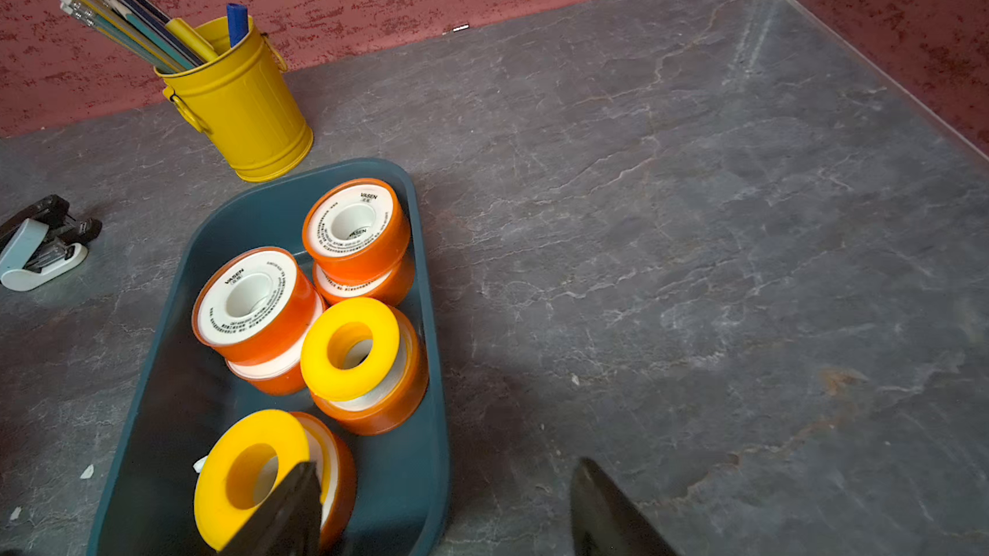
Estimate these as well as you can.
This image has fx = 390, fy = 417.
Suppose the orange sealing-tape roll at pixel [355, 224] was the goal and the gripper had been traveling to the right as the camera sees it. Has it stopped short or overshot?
overshot
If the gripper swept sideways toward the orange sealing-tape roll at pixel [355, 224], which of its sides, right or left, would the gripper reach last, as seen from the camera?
left
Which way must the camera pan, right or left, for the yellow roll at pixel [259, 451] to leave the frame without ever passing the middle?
right
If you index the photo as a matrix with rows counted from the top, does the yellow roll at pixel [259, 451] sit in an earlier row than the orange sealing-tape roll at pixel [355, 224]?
no
